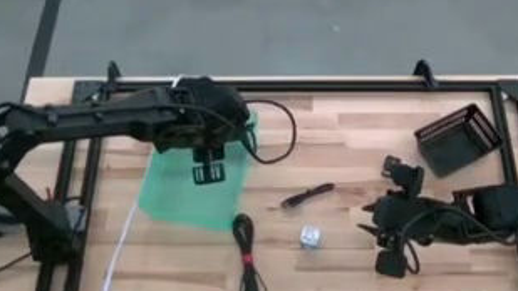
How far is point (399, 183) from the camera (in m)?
0.896
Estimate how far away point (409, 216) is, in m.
0.779
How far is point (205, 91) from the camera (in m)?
0.928
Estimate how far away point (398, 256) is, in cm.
87.7
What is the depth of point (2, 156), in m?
0.671
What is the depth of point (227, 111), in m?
0.813
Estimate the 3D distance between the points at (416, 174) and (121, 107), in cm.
49.4
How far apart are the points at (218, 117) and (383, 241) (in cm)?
34.4
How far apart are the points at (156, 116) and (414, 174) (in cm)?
44.1
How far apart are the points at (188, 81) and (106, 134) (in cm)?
23.0
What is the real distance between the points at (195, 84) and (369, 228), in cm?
39.4
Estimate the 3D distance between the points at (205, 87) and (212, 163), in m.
0.132
